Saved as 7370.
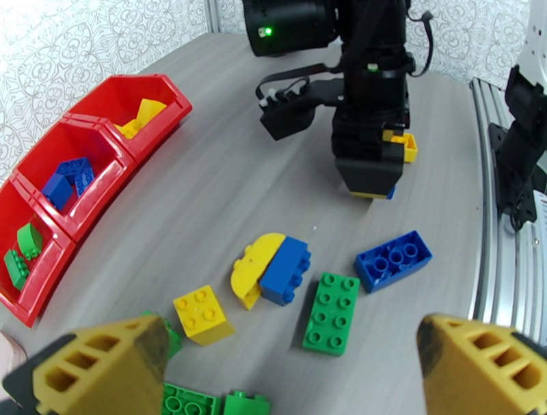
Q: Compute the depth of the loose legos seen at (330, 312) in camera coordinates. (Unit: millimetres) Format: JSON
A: {"answer_mm": 202}
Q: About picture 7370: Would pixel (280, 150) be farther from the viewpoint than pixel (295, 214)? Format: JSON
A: {"answer": true}
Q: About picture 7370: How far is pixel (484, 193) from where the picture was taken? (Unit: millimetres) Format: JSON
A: {"answer_mm": 300}
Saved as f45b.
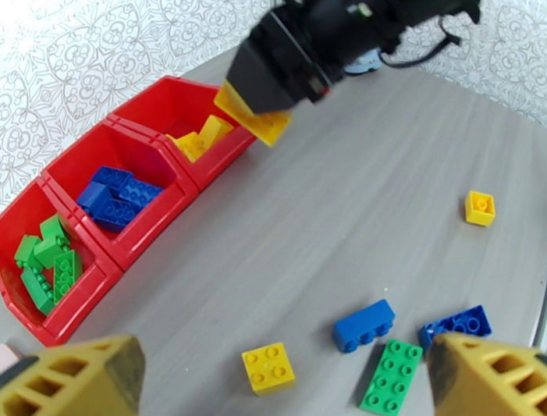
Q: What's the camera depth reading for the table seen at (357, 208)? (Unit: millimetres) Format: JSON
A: {"answer_mm": 351}
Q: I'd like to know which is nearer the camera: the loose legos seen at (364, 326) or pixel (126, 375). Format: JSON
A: {"answer": "pixel (126, 375)"}
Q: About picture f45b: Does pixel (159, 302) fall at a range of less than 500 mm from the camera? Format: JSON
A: {"answer": true}
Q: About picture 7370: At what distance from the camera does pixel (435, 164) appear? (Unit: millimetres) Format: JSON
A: {"answer_mm": 323}
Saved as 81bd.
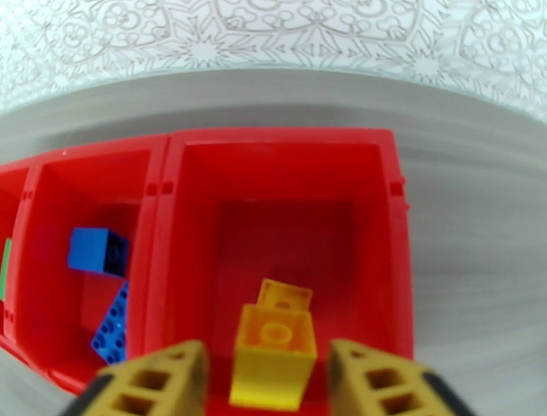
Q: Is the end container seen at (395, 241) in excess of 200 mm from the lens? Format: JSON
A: {"answer": false}
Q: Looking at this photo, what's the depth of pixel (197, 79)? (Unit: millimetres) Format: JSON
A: {"answer_mm": 267}
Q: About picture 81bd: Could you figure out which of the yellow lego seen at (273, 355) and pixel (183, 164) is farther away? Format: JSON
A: {"answer": "pixel (183, 164)"}
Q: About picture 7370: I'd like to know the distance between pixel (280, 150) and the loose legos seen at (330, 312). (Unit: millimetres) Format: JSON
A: {"answer_mm": 207}
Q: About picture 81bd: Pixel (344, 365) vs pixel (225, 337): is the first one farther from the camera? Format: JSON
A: {"answer": false}
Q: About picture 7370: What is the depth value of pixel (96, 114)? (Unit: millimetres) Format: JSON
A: {"answer_mm": 369}
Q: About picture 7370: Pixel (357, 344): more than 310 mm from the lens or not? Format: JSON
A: {"answer": false}
